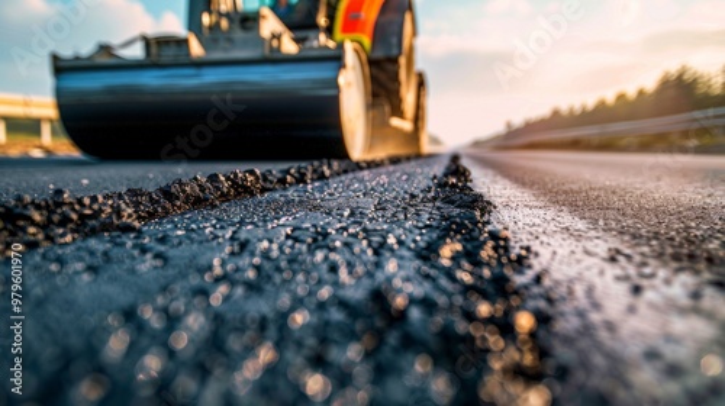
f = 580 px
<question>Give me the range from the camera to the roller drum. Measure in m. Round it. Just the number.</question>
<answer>4.2</answer>
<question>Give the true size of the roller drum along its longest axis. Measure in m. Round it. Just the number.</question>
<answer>2.1</answer>
